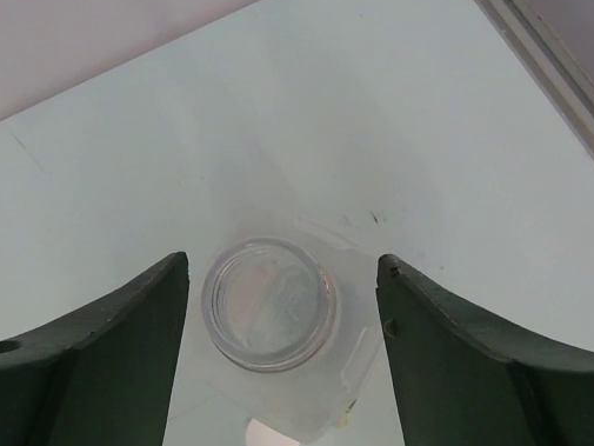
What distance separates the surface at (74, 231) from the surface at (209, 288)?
131mm
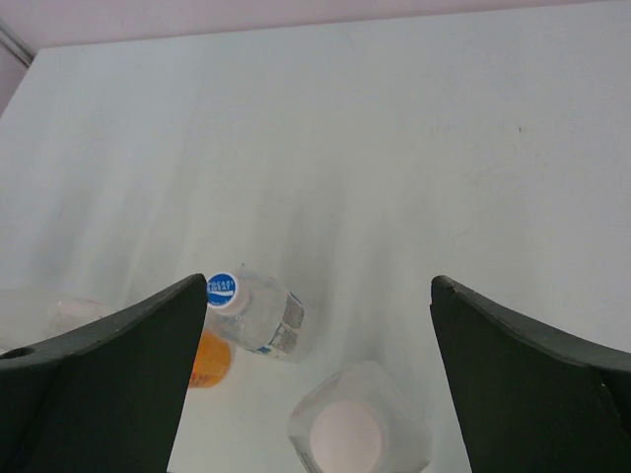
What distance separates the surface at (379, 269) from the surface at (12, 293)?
537mm
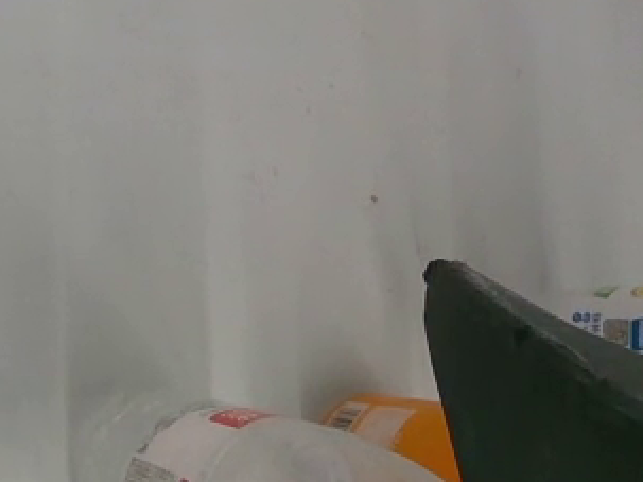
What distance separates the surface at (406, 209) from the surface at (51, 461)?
218mm
